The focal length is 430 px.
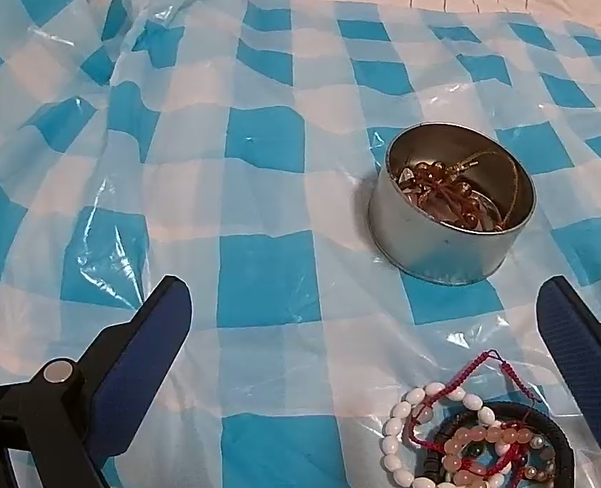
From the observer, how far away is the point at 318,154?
0.299m

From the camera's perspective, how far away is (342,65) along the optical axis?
379 millimetres

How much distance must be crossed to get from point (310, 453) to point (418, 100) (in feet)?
0.970

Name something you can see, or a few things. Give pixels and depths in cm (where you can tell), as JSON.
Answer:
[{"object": "blue checked plastic sheet", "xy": [11, 194], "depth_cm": 24.6}, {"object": "red cords", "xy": [480, 370]}]

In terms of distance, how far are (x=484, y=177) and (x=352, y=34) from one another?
0.255 metres

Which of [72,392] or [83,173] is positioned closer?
[72,392]

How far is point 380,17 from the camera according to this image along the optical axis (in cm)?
47.4

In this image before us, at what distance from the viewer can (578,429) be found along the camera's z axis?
0.604ft

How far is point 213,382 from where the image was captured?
209mm

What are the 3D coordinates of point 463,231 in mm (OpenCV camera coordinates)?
(84, -5, 215)

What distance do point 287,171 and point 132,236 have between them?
0.110 metres

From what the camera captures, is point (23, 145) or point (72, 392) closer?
point (72, 392)

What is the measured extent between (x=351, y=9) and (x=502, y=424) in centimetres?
48.6

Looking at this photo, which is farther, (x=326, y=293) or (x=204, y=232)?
(x=204, y=232)

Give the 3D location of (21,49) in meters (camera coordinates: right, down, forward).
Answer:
(-0.248, -0.149, 0.291)

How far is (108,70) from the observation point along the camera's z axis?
0.352 meters

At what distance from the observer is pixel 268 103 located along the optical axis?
316 mm

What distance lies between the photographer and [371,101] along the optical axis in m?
0.346
